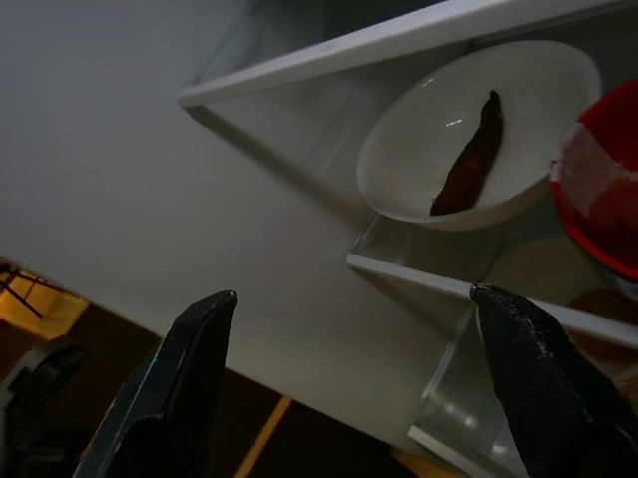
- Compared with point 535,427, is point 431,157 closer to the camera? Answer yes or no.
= No.
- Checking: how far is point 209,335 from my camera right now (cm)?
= 8.6
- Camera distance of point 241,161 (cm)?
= 34.7
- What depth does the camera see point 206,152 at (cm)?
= 32.6
